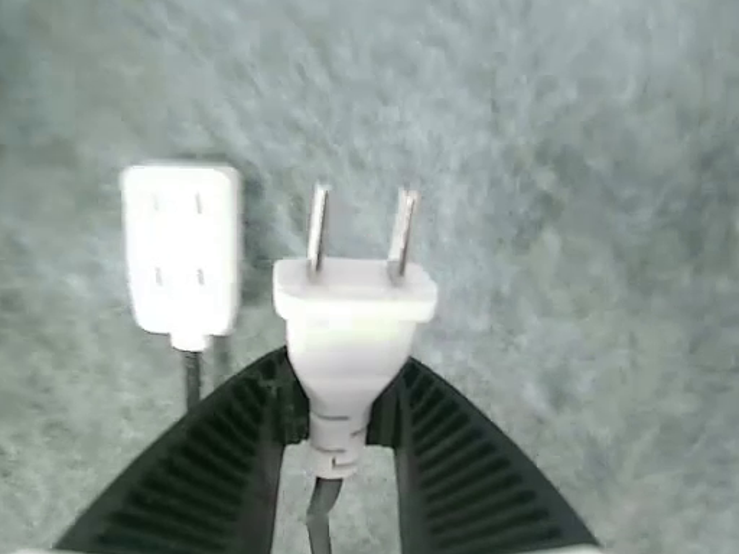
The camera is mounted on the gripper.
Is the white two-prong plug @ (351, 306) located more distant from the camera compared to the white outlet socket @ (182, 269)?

No

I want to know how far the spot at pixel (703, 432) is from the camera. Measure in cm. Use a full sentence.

The spot at pixel (703, 432) lies at roughly 24.0 cm from the camera.

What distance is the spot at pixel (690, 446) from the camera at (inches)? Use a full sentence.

From the viewpoint of this photo, the spot at pixel (690, 446) is 9.6 in away.

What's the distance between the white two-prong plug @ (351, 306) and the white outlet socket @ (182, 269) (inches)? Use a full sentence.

The Euclidean distance from the white two-prong plug @ (351, 306) to the white outlet socket @ (182, 269) measures 4.0 in.

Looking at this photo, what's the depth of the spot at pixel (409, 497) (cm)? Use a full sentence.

The spot at pixel (409, 497) appears at a camera distance of 9.6 cm.

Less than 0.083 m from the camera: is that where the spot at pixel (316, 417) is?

No

